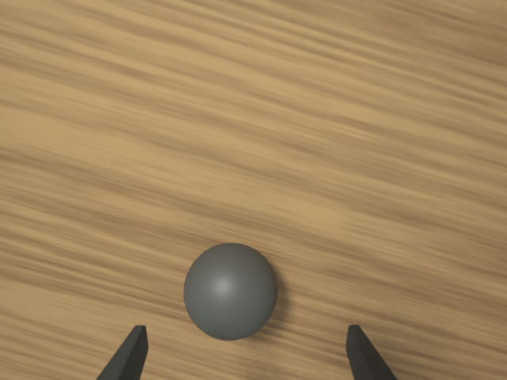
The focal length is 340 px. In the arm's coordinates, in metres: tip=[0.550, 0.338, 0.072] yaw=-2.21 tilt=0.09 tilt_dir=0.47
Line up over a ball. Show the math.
Ball: at (230, 291)
Spot straight below the gripper: (261, 218)
Offset right in the image ≈ -0.013 m
Offset up in the image ≈ -0.020 m
Image right, in the arm's axes = (cos(yaw), sin(yaw)) = (cos(-2.21), sin(-2.21)) = (-0.597, -0.803)
Image up, in the arm's axes = (-sin(yaw), cos(yaw)) = (0.803, -0.597)
Move = offset right * image right + offset up * image up = -0.013 * (-0.597, -0.803) + (-0.020) * (0.803, -0.597) = (-0.008, 0.022) m
New position = tip + move = (0.550, 0.338) + (-0.008, 0.022) = (0.542, 0.360) m
Length of the move = sqrt((-0.008)^2 + 0.022^2) = 0.023 m
Lined up already (within 0.02 m)? 0.023 >= 0.02, so no
